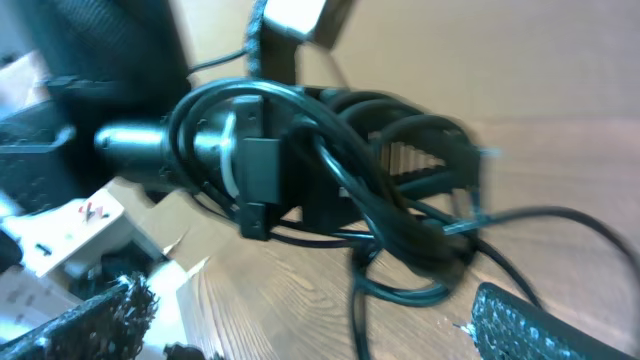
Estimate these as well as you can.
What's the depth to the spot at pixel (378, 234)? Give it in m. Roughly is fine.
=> Around 0.12m
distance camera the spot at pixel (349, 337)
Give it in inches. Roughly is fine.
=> Around 19in
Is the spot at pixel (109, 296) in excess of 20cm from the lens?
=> No
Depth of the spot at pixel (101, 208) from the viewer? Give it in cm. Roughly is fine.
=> Around 310cm
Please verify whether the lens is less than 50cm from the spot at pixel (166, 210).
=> No
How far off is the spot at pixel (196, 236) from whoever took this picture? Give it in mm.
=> Around 946mm
